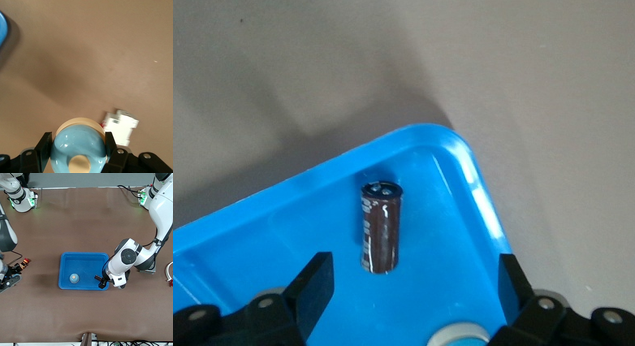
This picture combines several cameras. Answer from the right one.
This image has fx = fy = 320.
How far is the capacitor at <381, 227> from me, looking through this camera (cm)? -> 21.4 cm or so.
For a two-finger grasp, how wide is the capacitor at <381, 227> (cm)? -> My estimate is 2.4 cm.
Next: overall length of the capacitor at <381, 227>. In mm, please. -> Roughly 68 mm.
